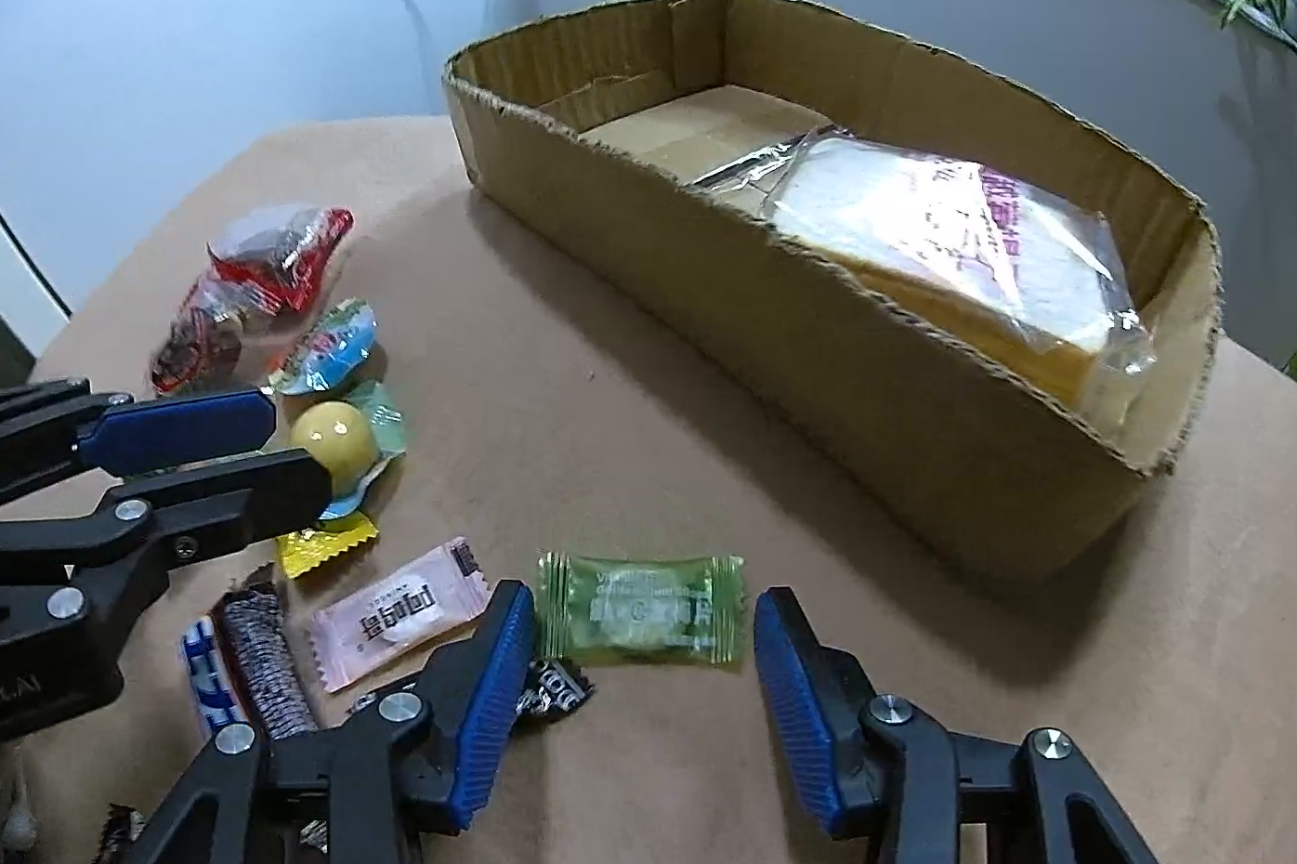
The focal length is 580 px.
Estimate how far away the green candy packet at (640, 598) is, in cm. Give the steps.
True size ≈ 2.2 cm
Edge pixels: (639, 655), (641, 560)
Size in pixels = √((641 - 639)² + (655 - 560)²) = 95 px
Depth = focal length × true size / size in pixels = 580 × 2.2 / 95 = 13.4 cm
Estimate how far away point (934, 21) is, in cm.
38.8
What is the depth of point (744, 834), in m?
0.098
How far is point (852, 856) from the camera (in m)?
0.093
